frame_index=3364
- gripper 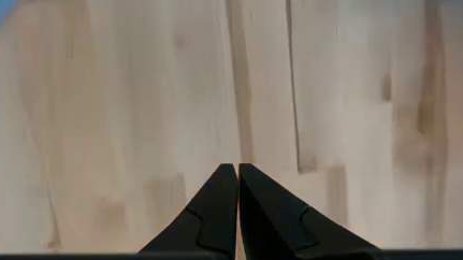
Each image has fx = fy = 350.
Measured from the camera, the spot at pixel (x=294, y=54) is 25.4 cm away.
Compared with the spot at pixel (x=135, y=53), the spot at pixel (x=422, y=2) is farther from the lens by 6.2 cm.
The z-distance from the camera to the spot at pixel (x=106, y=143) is 22.3 cm.
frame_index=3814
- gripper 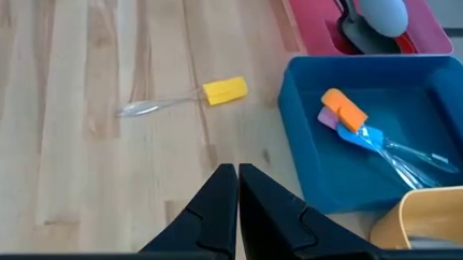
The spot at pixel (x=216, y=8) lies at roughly 53.9 cm from the camera.
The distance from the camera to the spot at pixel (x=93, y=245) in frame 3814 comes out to 34.1 cm.
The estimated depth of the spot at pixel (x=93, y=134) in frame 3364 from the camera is 21.9 cm.
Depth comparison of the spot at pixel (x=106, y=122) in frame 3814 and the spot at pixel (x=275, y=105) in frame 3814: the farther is the spot at pixel (x=275, y=105) in frame 3814.
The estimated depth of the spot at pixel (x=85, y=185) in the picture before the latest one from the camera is 22.3 cm.
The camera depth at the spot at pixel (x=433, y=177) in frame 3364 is 31.8 cm.
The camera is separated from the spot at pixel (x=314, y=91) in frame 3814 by 49.0 cm.
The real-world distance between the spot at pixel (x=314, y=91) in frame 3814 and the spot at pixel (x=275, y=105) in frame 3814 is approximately 6.3 cm.
